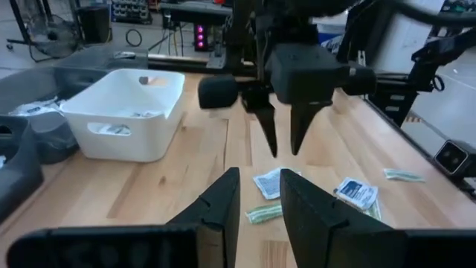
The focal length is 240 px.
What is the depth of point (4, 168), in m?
0.256
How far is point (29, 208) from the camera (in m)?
0.280
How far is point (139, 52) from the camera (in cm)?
68.2
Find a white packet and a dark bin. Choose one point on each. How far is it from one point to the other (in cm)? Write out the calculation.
White packet: at (358, 193), depth ≈ 33.9 cm
Dark bin: at (20, 170), depth ≈ 27.5 cm
Gap across the image ≈ 42.3 cm
Depth gap = 33.9 - 27.5 = 6.4 cm
Total distance = √(gap across the image² + depth gap²) = √(42.3² + 6.4²) = 42.8 cm
